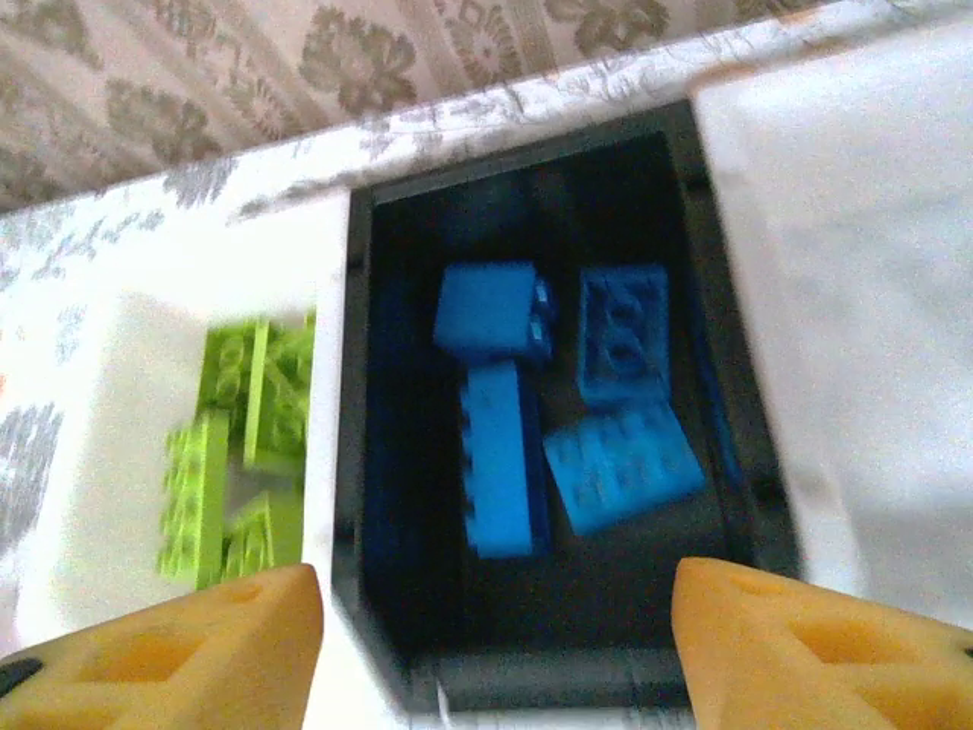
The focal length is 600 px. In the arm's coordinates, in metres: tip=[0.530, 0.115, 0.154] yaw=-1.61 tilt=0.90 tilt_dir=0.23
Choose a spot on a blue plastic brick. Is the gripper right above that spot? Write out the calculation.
Blue plastic brick: at (619, 464)
Where the gripper would land: (618, 609)
Gap right in the image ≈ 0.008 m
Gap up in the image ≈ 0.045 m
Image right, in the arm's axes = (cos(yaw), sin(yaw)) = (cos(-1.61), sin(-1.61)) = (-0.039, -0.999)
Image up, in the arm's axes = (-sin(yaw), cos(yaw)) = (0.999, -0.039)
Move = gap right · image right + gap up · image up = 0.008 · (-0.039, -0.999) + 0.045 · (0.999, -0.039) = (0.045, -0.010) m
Target = tip + move = (0.530, 0.115) + (0.045, -0.010) = (0.575, 0.105) m
Distance to move = √(0.045² + (-0.010)²) = 0.046 m
Lined up (within 0.02 m)? 0.046 ≥ 0.02, so no
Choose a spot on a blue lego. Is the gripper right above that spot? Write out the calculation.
Blue lego: at (508, 525)
Where the gripper would land: (618, 609)
Gap right in the image ≈ -0.029 m
Gap up in the image ≈ 0.026 m
Image right, in the arm's axes = (cos(yaw), sin(yaw)) = (cos(-1.61), sin(-1.61)) = (-0.039, -0.999)
Image up, in the arm's axes = (-sin(yaw), cos(yaw)) = (0.999, -0.039)
Move = gap right · image right + gap up · image up = -0.029 · (-0.039, -0.999) + 0.026 · (0.999, -0.039) = (0.027, 0.028) m
Target = tip + move = (0.530, 0.115) + (0.027, 0.028) = (0.557, 0.143) m
Distance to move = √(0.027² + 0.028²) = 0.039 m
Lined up (within 0.02 m)? 0.039 ≥ 0.02, so no
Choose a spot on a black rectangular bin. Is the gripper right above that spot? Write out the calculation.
Black rectangular bin: at (566, 627)
Where the gripper would land: (618, 609)
Gap right in the image ≈ -0.019 m
Gap up in the image ≈ -0.006 m
Image right, in the arm's axes = (cos(yaw), sin(yaw)) = (cos(-1.61), sin(-1.61)) = (-0.039, -0.999)
Image up, in the arm's axes = (-sin(yaw), cos(yaw)) = (0.999, -0.039)
Move = gap right · image right + gap up · image up = -0.019 · (-0.039, -0.999) + (-0.006) · (0.999, -0.039) = (-0.005, 0.019) m
Target = tip + move = (0.530, 0.115) + (-0.005, 0.019) = (0.525, 0.134) m
Distance to move = √((-0.005)² + 0.019²) = 0.01965 m
Lined up (within 0.02 m)? 0.01965 < 0.02, so yes
